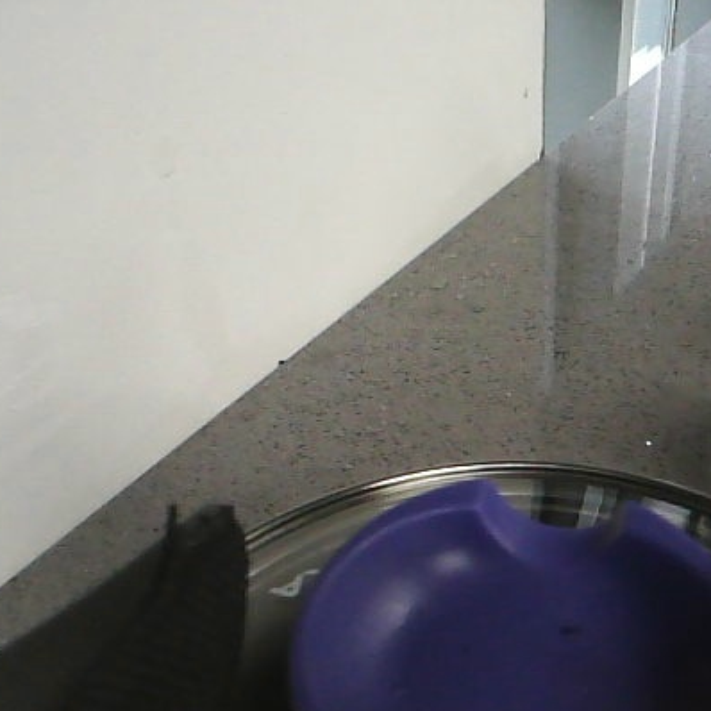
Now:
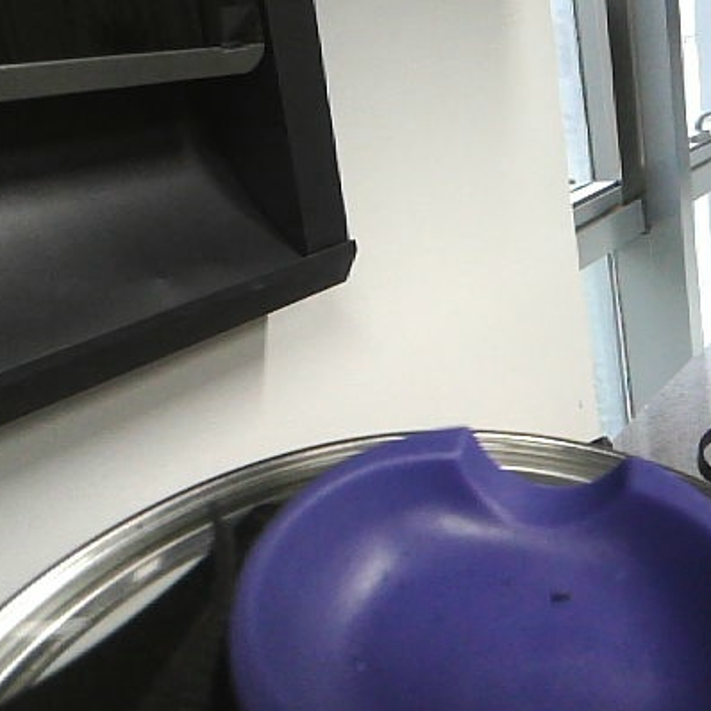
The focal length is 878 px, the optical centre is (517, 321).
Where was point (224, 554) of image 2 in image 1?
on the gripper
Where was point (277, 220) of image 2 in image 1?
out of view
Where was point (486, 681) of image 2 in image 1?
moved
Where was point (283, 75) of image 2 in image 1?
out of view
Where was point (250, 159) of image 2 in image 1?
out of view
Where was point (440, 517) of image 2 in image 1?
moved
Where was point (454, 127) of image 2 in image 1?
out of view
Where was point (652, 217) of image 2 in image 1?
out of view
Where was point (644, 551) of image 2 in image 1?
on the gripper
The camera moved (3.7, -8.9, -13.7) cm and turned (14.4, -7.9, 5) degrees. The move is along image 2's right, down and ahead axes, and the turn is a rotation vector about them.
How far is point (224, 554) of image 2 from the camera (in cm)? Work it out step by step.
Same point in image 1: it moves with the camera, so can't triangulate
Depth ≈ 9.5 cm
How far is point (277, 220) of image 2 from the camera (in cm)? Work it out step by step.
Same point in image 1: out of view, so can't triangulate
Depth ≈ 46.2 cm
